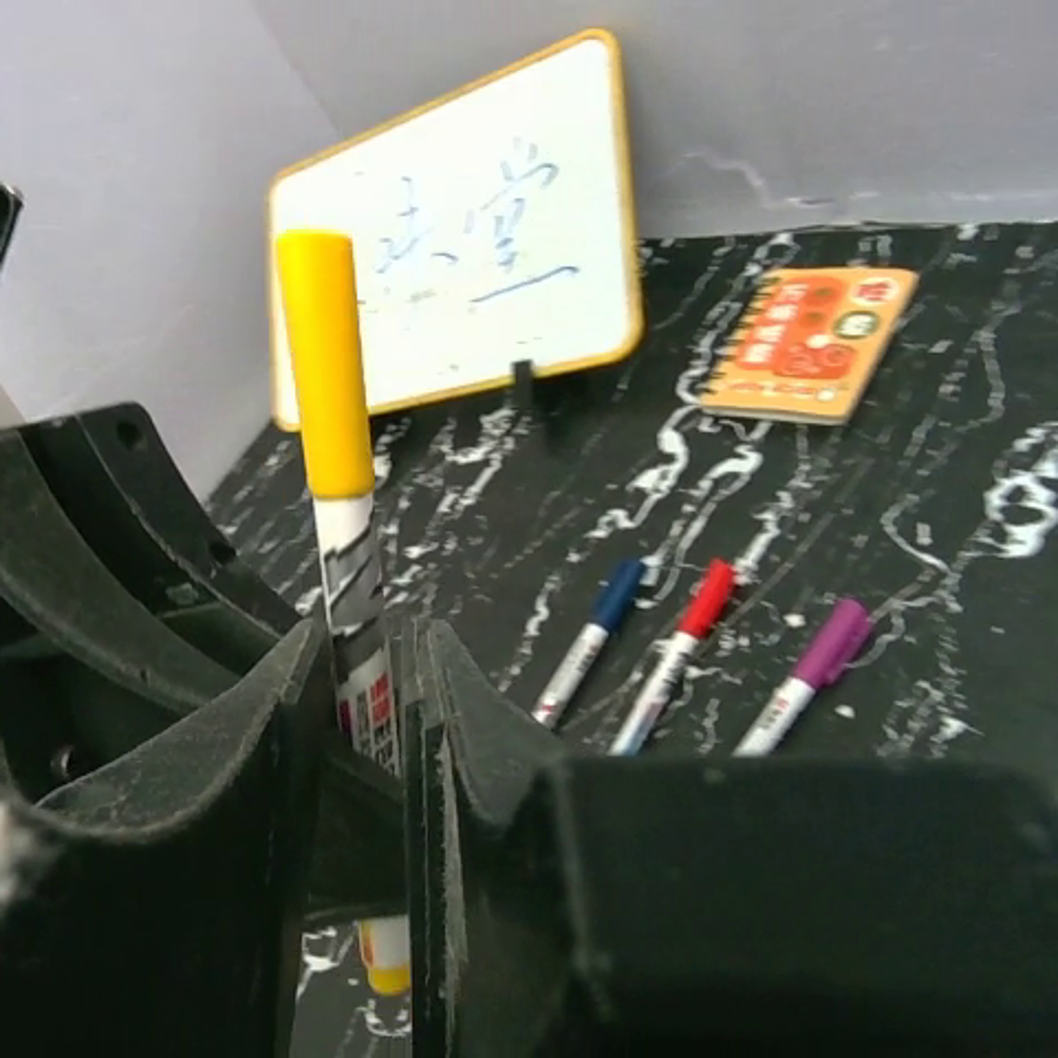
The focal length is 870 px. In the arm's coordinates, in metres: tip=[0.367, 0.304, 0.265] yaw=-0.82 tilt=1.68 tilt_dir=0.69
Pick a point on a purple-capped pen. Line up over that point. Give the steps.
Purple-capped pen: pixel (843, 633)
Going straight down, the gripper lands at: (364, 634)
Gap right in the picture ≈ 0.076 m
Gap up in the picture ≈ 0.128 m
Picture right, in the arm's axes = (cos(yaw), sin(yaw)) = (cos(-0.82), sin(-0.82)) = (0.682, -0.731)
Picture up, in the arm's axes = (-sin(yaw), cos(yaw)) = (0.731, 0.682)
Move = gap right · picture right + gap up · picture up = 0.076 · (0.682, -0.731) + 0.128 · (0.731, 0.682) = (0.145, 0.032) m
Goal = tip + move = (0.367, 0.304) + (0.145, 0.032) = (0.512, 0.336) m
Distance to move = √(0.145² + 0.032²) = 0.148 m
Lined up before moving (within 0.02 m)? 0.148 ≥ 0.02, so no
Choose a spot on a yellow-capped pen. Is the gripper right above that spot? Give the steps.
Yellow-capped pen: pixel (314, 258)
Going straight down, the gripper lands at: (364, 634)
Gap right in the picture ≈ 0.024 m, ignoring height (the point only appears left of the landing spot because of the viewpoint)
Gap up in the picture ≈ 0.027 m
Picture right, in the arm's axes = (cos(yaw), sin(yaw)) = (cos(-0.82), sin(-0.82)) = (0.682, -0.731)
Picture up, in the arm's axes = (-sin(yaw), cos(yaw)) = (0.731, 0.682)
Move = gap right · picture right + gap up · picture up = 0.024 · (0.682, -0.731) + 0.027 · (0.731, 0.682) = (0.036, 0.001) m
Goal = tip + move = (0.367, 0.304) + (0.036, 0.001) = (0.403, 0.305) m
Distance to move = √(0.036² + 0.001²) = 0.036 m
Lined up (within 0.02 m)? 0.036 ≥ 0.02, so no
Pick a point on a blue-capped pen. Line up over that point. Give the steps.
Blue-capped pen: pixel (613, 605)
Going straight down, the gripper lands at: (364, 634)
Gap right in the picture ≈ -0.013 m, ignoring height (the point only appears right of the landing spot because of the viewpoint)
Gap up in the picture ≈ 0.187 m
Picture right, in the arm's axes = (cos(yaw), sin(yaw)) = (cos(-0.82), sin(-0.82)) = (0.682, -0.731)
Picture up, in the arm's axes = (-sin(yaw), cos(yaw)) = (0.731, 0.682)
Move = gap right · picture right + gap up · picture up = -0.013 · (0.682, -0.731) + 0.187 · (0.731, 0.682) = (0.128, 0.137) m
Goal = tip + move = (0.367, 0.304) + (0.128, 0.137) = (0.495, 0.441) m
Distance to move = √(0.128² + 0.137²) = 0.187 m
Lined up before moving (within 0.02 m)? 0.187 ≥ 0.02, so no
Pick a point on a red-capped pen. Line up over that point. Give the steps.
Red-capped pen: pixel (710, 596)
Going straight down, the gripper lands at: (364, 634)
Gap right in the picture ≈ 0.032 m
Gap up in the picture ≈ 0.169 m
Picture right, in the arm's axes = (cos(yaw), sin(yaw)) = (cos(-0.82), sin(-0.82)) = (0.682, -0.731)
Picture up, in the arm's axes = (-sin(yaw), cos(yaw)) = (0.731, 0.682)
Move = gap right · picture right + gap up · picture up = 0.032 · (0.682, -0.731) + 0.169 · (0.731, 0.682) = (0.145, 0.092) m
Goal = tip + move = (0.367, 0.304) + (0.145, 0.092) = (0.512, 0.396) m
Distance to move = √(0.145² + 0.092²) = 0.172 m
Lined up before moving (within 0.02 m)? 0.172 ≥ 0.02, so no
